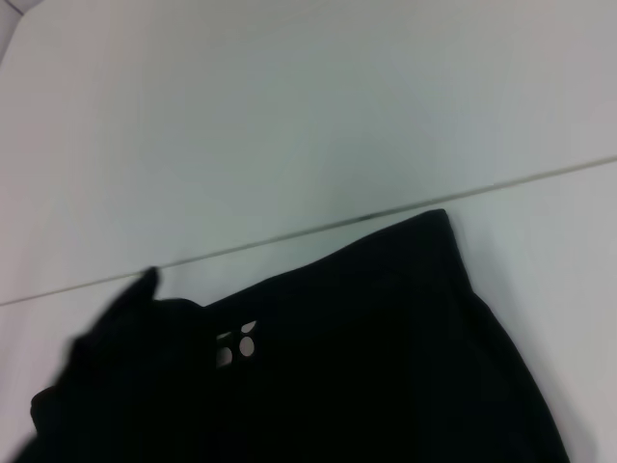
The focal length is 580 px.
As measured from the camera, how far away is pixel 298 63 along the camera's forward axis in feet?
1.792

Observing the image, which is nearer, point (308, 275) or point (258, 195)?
point (308, 275)

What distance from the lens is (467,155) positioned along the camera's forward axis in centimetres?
39.9

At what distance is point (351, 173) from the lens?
44.9cm

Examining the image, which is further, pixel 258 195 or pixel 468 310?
pixel 258 195

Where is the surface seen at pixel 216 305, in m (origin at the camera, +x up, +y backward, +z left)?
(-0.055, -0.445, 0.075)

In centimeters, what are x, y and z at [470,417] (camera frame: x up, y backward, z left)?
(-9.8, -31.3, -8.3)

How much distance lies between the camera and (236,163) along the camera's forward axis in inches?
20.85

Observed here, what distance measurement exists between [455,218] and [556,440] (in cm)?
14.7

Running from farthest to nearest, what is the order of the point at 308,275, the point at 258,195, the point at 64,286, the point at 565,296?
the point at 64,286 > the point at 258,195 > the point at 308,275 > the point at 565,296

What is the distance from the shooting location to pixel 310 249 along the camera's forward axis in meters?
0.436

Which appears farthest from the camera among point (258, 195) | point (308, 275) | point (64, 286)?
point (64, 286)

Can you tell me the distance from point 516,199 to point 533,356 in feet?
0.327

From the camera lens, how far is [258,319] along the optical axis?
0.414m

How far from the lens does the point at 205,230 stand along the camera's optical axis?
511 millimetres

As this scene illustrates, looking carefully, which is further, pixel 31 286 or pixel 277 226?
pixel 31 286

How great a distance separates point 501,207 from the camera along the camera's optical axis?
36.8 cm

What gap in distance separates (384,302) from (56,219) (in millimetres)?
444

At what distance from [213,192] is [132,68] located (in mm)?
288

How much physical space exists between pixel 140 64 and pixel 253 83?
21.8 cm

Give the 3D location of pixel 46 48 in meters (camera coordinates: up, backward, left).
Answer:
(0.283, -0.907, 0.412)

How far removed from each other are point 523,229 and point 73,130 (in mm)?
582

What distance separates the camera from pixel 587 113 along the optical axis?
1.200ft
